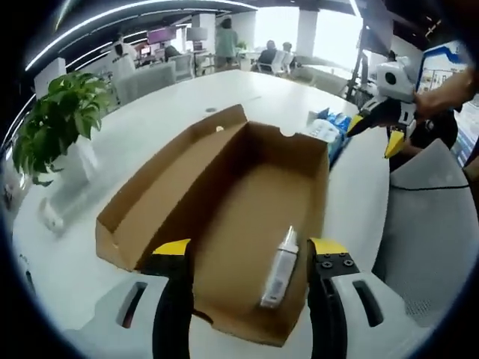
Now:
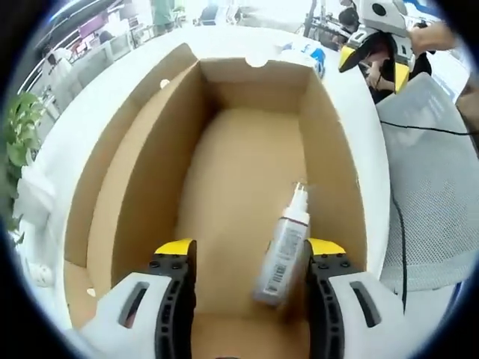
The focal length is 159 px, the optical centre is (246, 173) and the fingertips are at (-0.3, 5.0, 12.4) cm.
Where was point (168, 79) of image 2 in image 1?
[223, 127]
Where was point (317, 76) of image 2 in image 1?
[331, 150]
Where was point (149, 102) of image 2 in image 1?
[205, 138]
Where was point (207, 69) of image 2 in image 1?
[252, 129]
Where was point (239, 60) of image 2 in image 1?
[275, 128]
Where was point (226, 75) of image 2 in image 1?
[265, 136]
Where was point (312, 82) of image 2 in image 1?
[324, 156]
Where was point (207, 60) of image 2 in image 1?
[253, 123]
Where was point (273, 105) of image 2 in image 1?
[295, 167]
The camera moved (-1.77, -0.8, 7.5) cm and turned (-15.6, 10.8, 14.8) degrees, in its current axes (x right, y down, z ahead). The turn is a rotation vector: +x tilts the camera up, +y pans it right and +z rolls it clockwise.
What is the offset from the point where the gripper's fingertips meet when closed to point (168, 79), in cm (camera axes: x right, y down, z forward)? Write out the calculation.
In image 1: (223, 127)
Lens distortion: too large to triangulate
Depth by eye: about 19.2 cm
Right of the camera: about -12.0 cm
Down from the camera: about -14.5 cm
From the fingertips = (right, down, depth) - fingertips = (-12.0, -14.5, 19.2) - (-0.3, 5.0, 12.4) = (-11.7, -19.5, 6.8) cm
If I closed now, would that point be between the fingertips? no
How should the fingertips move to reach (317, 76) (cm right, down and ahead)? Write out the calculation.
In image 1: (331, 150)
Lens distortion: too large to triangulate
Depth by eye: about 15.0 cm
Right of the camera: about 8.5 cm
Down from the camera: about -11.6 cm
From the fingertips = (right, down, depth) - fingertips = (8.5, -11.6, 15.0) - (-0.3, 5.0, 12.4) = (8.8, -16.6, 2.6) cm
If I closed now, would that point be between the fingertips? no
